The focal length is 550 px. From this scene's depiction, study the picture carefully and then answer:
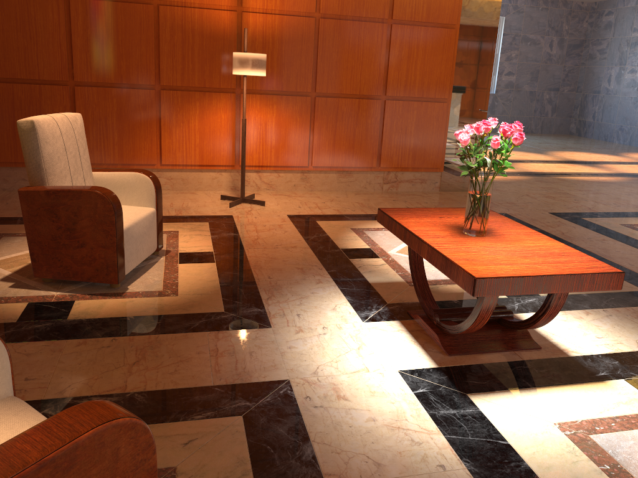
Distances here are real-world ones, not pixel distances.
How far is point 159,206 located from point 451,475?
262cm

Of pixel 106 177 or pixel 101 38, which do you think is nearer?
pixel 106 177

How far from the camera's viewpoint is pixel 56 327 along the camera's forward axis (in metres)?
2.75

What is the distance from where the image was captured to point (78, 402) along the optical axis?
7.09 feet

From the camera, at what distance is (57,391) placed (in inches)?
87.6

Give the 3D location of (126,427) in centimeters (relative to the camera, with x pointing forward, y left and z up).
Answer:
(115, 40, -44)

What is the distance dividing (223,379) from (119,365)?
48 centimetres

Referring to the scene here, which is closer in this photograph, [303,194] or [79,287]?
[79,287]

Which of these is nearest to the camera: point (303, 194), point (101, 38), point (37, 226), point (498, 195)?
point (37, 226)

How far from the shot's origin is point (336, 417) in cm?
215

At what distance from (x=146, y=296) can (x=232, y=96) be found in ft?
10.1

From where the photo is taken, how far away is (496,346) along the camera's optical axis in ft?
9.12

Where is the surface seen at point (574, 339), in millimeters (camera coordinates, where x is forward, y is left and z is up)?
(2934, -1356, -652)

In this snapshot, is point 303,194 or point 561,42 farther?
point 561,42

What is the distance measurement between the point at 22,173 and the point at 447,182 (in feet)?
15.1

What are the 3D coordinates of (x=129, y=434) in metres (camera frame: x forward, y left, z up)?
(1.16, 0.40, -0.46)

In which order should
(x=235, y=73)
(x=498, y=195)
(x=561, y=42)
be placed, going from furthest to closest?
(x=561, y=42), (x=498, y=195), (x=235, y=73)

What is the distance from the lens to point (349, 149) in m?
6.16

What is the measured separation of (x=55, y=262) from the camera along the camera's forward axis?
321 cm

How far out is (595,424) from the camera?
2206 millimetres

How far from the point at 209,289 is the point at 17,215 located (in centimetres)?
235

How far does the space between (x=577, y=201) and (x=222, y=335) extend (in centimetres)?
519

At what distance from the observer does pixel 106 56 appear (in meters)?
5.34
